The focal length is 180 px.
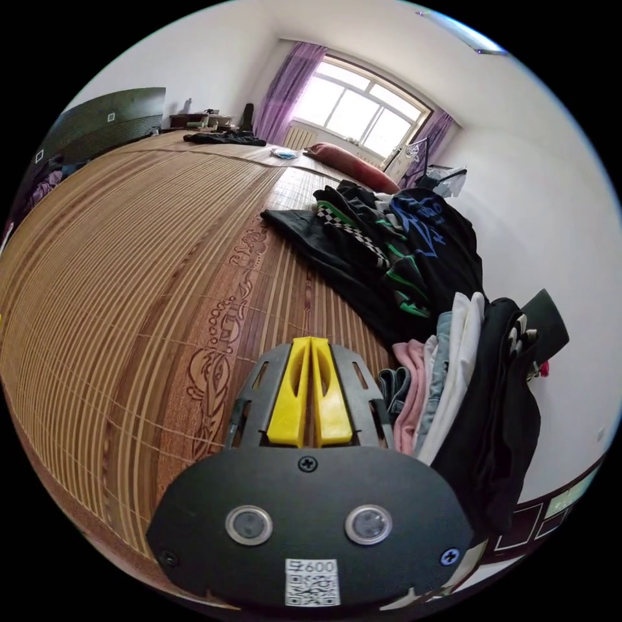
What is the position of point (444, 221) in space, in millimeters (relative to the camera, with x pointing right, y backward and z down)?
(524, -552, -385)

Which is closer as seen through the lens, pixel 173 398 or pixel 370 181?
pixel 173 398

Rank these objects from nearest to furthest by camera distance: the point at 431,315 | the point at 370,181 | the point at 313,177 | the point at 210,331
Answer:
1. the point at 210,331
2. the point at 431,315
3. the point at 313,177
4. the point at 370,181

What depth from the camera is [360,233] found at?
507mm

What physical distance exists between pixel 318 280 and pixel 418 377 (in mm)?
298

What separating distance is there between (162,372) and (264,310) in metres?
0.200

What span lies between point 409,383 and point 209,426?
33.1 centimetres

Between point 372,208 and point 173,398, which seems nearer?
point 173,398

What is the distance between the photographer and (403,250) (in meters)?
0.470

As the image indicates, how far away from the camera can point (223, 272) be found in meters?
0.345

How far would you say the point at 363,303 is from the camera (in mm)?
408

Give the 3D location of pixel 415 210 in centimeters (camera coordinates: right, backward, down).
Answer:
(39.5, -56.1, -41.0)

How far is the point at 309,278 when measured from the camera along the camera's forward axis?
416mm

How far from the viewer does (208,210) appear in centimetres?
44.6

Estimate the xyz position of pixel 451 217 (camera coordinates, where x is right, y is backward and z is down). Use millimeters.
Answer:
(562, -540, -407)

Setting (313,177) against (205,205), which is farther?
(313,177)

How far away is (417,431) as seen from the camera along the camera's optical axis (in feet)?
0.781

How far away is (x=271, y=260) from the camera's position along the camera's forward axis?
1.337 ft

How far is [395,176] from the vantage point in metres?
3.356

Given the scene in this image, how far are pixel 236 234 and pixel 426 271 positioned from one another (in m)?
0.509

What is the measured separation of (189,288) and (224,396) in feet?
0.684

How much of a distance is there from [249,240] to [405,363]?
45.7 cm

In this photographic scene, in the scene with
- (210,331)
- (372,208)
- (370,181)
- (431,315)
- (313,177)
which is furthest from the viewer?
(370,181)
